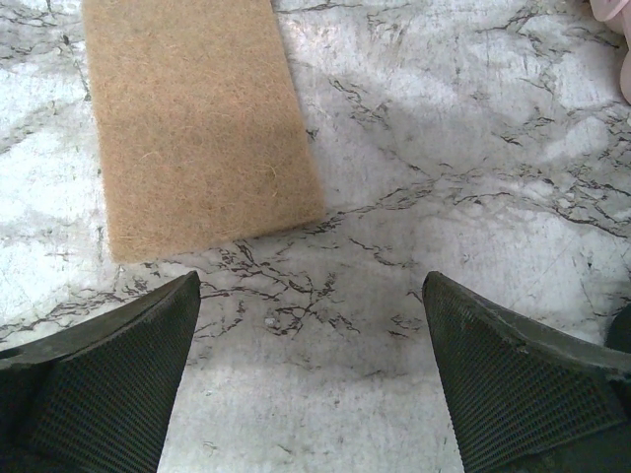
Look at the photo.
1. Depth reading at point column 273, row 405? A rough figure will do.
about 7 in
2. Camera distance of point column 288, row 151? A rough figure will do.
about 7 in
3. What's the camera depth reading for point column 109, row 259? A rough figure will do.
about 7 in
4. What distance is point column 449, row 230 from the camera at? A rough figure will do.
about 7 in
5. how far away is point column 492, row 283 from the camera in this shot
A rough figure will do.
about 7 in
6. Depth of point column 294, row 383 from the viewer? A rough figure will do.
about 7 in
